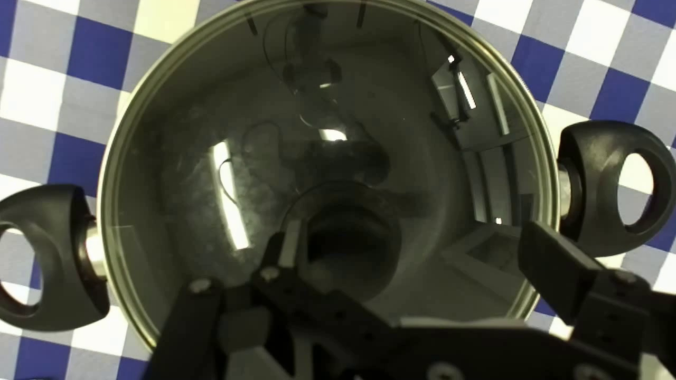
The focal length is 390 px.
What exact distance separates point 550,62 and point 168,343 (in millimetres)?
342

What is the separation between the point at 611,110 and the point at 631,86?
24 mm

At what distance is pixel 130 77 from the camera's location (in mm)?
292

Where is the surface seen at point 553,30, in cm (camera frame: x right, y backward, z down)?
(17.4, -31.2, -12.8)

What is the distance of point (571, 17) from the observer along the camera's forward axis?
12.24 inches

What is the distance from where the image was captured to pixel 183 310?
0.320 feet

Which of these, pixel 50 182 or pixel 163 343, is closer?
pixel 163 343

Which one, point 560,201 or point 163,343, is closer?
point 163,343

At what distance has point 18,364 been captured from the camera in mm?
332

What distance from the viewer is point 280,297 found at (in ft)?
0.34

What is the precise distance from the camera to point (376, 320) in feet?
0.29

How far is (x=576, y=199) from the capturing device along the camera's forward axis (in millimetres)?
235

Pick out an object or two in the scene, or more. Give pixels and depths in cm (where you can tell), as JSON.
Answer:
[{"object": "knob", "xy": [354, 245], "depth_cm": 17.1}, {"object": "lid", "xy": [200, 116]}]

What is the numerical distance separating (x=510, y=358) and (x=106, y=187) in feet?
0.66

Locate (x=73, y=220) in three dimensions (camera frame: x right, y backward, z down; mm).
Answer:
(-145, -213, 17)

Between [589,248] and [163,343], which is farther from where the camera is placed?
[589,248]

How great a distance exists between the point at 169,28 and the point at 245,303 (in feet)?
0.83

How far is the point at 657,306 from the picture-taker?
111mm
